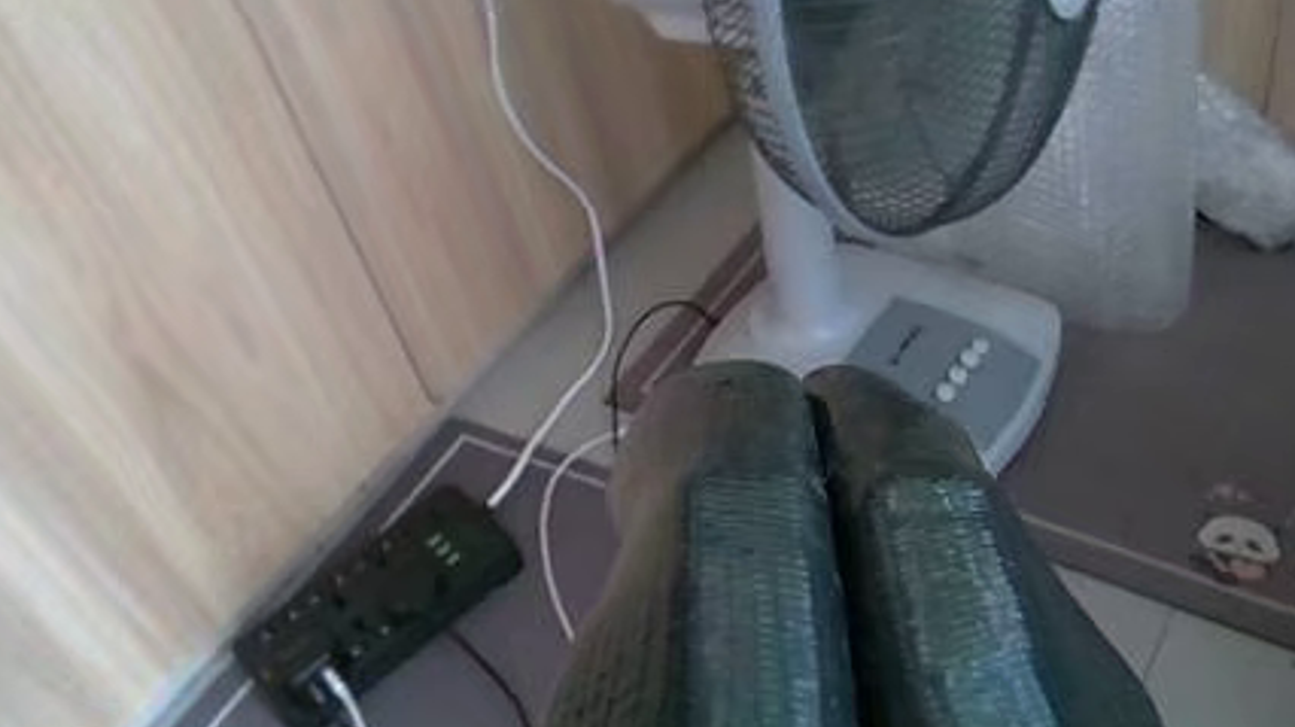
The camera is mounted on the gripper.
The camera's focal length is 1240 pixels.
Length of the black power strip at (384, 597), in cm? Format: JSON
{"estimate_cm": 19.4}

